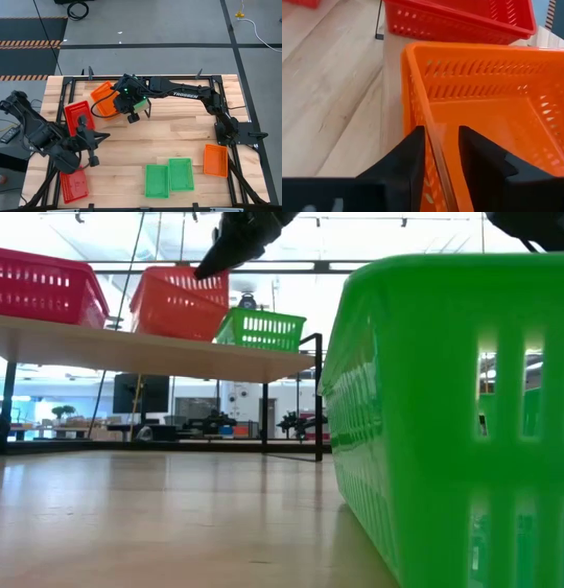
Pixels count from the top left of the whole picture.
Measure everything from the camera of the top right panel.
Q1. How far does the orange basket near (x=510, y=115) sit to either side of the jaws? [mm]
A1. 76 mm to the right

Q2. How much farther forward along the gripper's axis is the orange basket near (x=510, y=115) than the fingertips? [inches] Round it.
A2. 4 in

